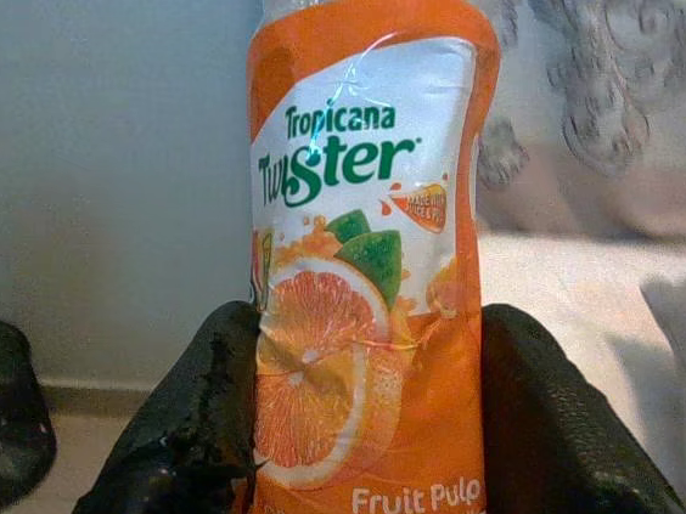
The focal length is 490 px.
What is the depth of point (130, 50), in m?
0.59
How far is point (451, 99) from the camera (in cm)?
8.0
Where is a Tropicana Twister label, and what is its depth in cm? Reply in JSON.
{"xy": [366, 292], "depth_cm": 7.8}
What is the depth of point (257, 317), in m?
0.09
